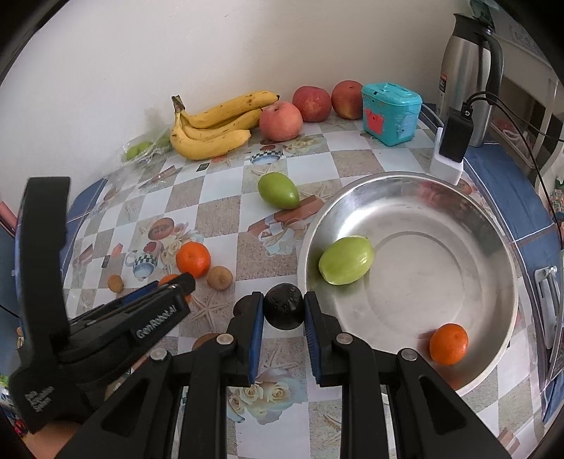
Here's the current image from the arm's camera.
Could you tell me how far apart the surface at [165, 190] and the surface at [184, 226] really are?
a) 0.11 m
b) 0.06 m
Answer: a
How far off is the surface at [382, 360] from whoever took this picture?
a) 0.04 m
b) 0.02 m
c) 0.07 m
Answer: c
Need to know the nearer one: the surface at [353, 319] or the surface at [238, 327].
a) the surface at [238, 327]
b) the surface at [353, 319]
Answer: a
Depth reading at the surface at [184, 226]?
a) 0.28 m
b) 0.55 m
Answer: a
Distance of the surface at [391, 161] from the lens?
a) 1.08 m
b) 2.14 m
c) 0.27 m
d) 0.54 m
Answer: c
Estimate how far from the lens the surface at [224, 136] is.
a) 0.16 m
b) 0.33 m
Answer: b
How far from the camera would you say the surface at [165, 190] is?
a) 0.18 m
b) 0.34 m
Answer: b
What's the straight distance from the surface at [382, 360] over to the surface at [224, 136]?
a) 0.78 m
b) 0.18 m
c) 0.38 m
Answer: c
